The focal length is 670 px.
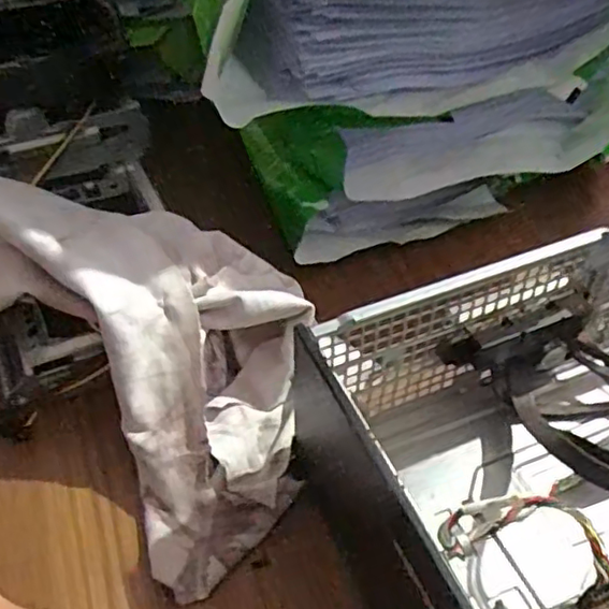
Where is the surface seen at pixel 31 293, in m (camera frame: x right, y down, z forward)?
(-0.144, -0.006, 0.350)

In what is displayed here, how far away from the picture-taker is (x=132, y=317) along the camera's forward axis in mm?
327

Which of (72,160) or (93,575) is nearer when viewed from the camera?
(93,575)

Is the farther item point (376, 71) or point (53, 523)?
point (376, 71)

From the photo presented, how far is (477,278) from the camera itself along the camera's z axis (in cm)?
30.2

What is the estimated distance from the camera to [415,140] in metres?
0.397

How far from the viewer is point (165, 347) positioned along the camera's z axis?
1.103 feet

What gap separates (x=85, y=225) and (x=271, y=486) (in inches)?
7.27

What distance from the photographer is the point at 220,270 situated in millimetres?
358

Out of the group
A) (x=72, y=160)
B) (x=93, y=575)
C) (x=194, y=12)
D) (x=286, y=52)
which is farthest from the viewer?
(x=194, y=12)

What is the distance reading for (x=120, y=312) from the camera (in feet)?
1.064

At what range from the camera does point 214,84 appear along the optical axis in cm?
34.7

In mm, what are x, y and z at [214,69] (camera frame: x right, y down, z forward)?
(-45, -118, 334)

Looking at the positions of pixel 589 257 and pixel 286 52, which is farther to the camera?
pixel 286 52

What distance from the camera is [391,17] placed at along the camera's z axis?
37.9cm

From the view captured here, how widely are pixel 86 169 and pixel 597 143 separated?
35.8 cm

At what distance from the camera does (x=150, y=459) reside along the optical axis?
324 millimetres

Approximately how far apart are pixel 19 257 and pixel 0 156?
0.447ft

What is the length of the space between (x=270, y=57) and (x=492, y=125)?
0.139 m

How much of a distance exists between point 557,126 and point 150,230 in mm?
256

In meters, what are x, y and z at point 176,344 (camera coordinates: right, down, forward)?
(-0.065, 0.020, 0.337)

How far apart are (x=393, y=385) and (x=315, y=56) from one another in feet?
0.633

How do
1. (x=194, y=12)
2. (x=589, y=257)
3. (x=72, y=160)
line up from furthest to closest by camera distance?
(x=194, y=12) → (x=72, y=160) → (x=589, y=257)
